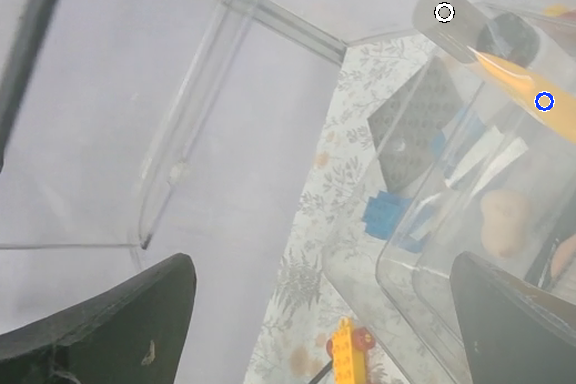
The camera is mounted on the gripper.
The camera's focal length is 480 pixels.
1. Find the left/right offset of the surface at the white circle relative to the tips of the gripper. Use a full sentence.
Relative to the jaws, the side-to-side position of the surface at the white circle is 6.9 centimetres right.
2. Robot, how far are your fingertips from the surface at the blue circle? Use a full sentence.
The distance from the fingertips to the surface at the blue circle is 16.2 centimetres.
